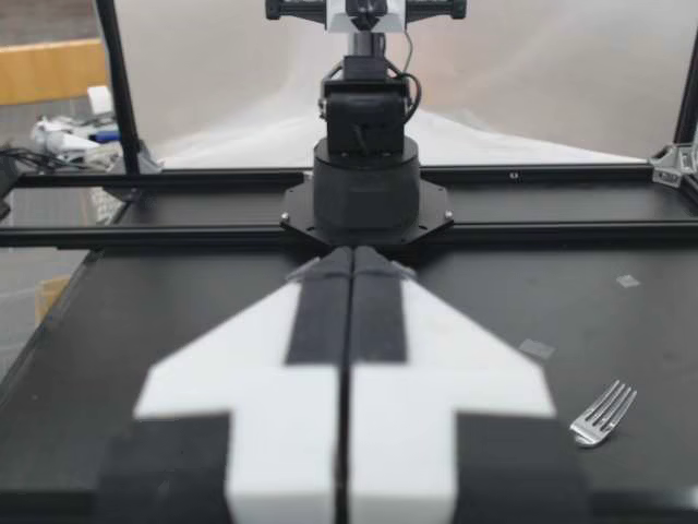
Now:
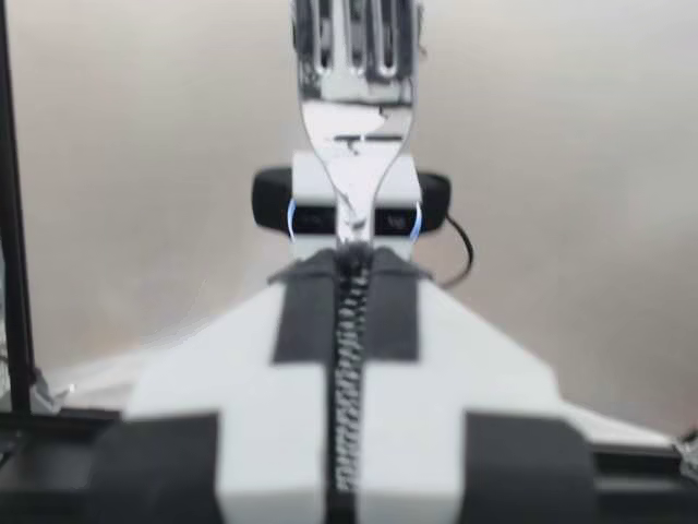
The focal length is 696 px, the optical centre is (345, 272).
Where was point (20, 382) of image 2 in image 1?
[129, 150]
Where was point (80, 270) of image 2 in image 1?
[161, 59]
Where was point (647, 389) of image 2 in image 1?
[628, 122]
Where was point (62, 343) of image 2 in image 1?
[155, 122]
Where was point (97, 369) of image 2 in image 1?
[183, 143]
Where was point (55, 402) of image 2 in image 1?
[157, 165]
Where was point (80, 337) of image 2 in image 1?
[167, 117]
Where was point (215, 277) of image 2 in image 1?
[267, 59]
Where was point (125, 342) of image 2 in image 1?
[203, 120]
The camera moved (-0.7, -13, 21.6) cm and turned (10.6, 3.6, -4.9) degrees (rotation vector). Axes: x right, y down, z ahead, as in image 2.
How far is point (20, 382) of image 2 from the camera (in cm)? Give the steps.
Match in image 1: (129, 150)
Lens distortion: small
With the camera's turn undone = (129, 150) rotated by (-10.6, -3.6, 4.9) degrees = (90, 259)
Disparity in y = 259 − 382 = -123 px
Pixels from centre = 259 − 272 = -13 px
Depth = (focal length × move down − pixels from centre × move ahead) / disparity = (696 × (-13) − (-13) × 21.6) / (-123) = (-9048 − (-280.8)) / (-123) = -8767.2 / (-123) = 71.3 cm
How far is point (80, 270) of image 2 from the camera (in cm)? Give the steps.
Match in image 1: (161, 59)
Lens distortion: small
With the camera's turn undone = (161, 59) rotated by (-10.6, -3.6, 4.9) degrees = (135, 175)
Disparity in y = 175 − 270 = -95 px
Pixels from centre = 175 − 272 = -97 px
Depth = (focal length × move down − pixels from centre × move ahead) / disparity = (696 × (-13) − (-97) × 21.6) / (-95) = (-9048 − (-2095.2)) / (-95) = -6952.8 / (-95) = 73.2 cm
